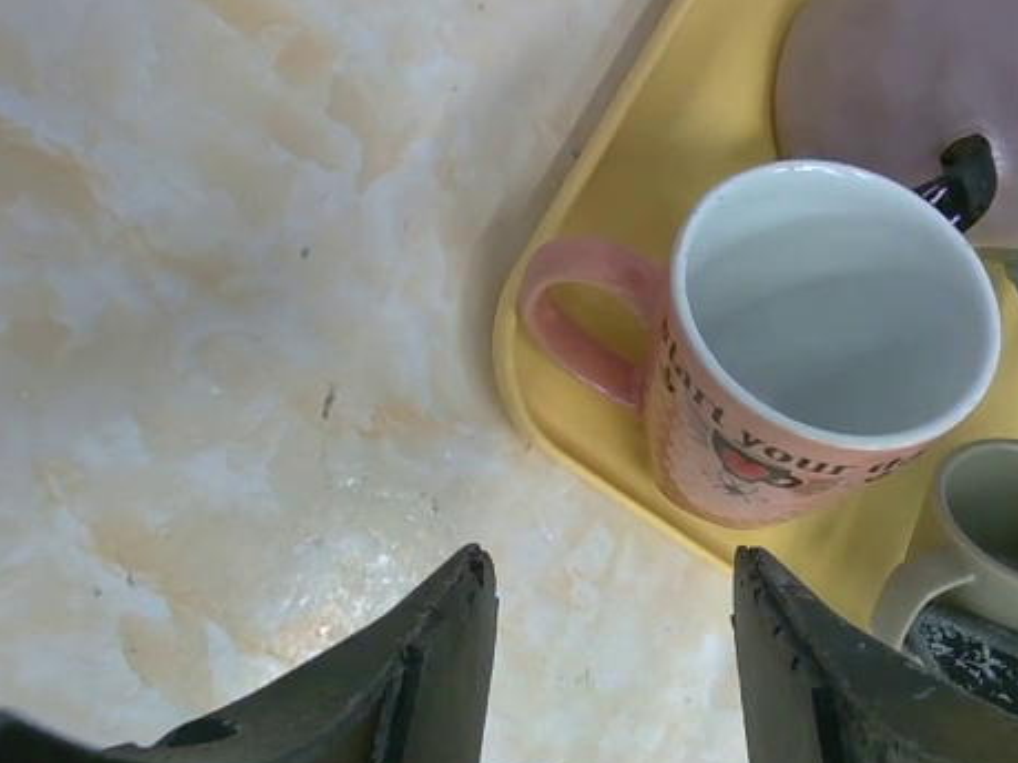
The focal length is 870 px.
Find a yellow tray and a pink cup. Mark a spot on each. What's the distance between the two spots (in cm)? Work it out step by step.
Yellow tray: pixel (684, 125), depth ≈ 24.4 cm
Pink cup: pixel (817, 318), depth ≈ 22.4 cm
Offset across the image ≈ 6.6 cm
Depth offset = 24.4 - 22.4 = 2.0 cm
Distance = √(offset across the image² + depth offset²) = √(6.6² + 2.0²) = 6.9 cm
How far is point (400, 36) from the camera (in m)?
0.196
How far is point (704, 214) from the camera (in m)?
0.178
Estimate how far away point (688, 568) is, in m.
0.277
